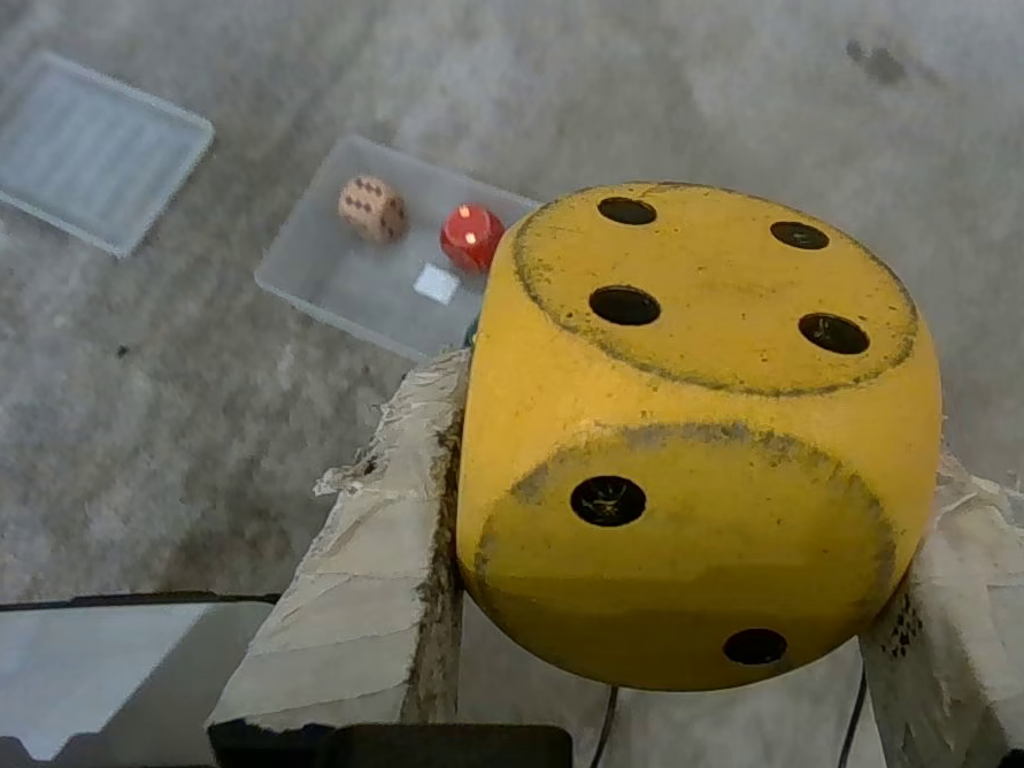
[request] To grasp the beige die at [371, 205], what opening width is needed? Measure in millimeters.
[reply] 72
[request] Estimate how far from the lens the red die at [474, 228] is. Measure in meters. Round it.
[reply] 0.72
